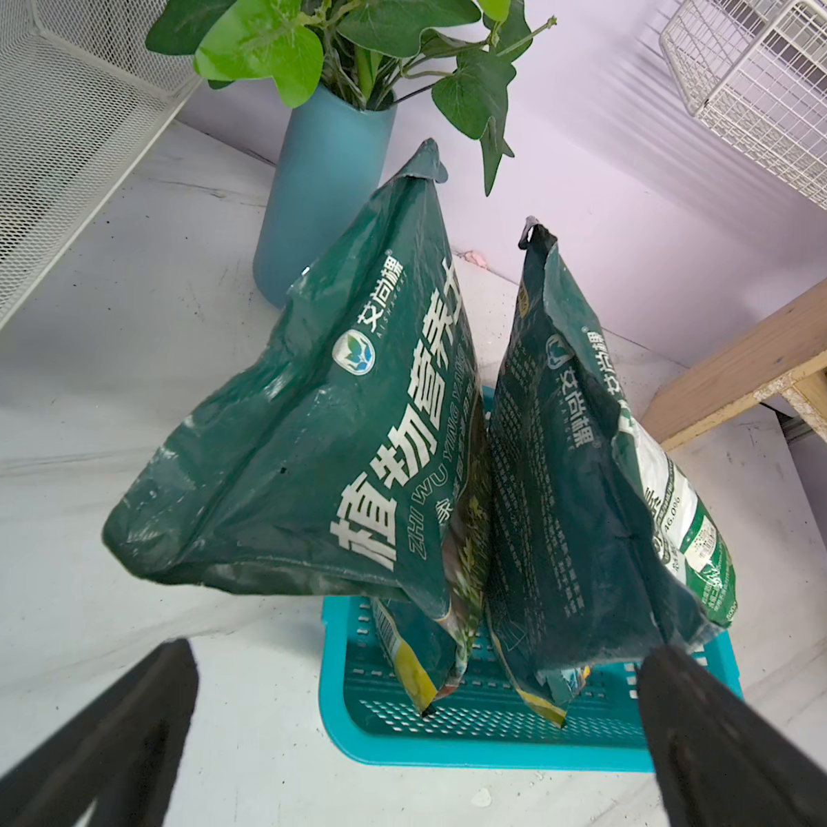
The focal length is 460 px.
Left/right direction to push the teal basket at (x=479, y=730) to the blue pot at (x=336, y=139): left.
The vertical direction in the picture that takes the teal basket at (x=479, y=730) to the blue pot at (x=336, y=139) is up.
